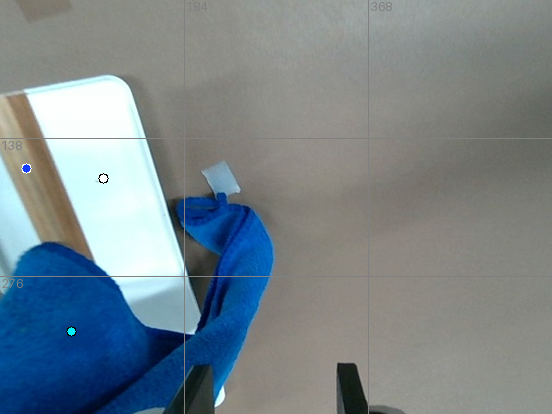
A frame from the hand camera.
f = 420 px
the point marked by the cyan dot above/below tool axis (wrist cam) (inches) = 1.0 up
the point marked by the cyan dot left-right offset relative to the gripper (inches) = 2.9 to the left
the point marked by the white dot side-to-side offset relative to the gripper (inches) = 4.2 to the left
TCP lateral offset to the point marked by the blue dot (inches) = 3.3 to the left
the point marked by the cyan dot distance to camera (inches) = 6.0
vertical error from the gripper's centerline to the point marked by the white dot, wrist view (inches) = 3.3 up
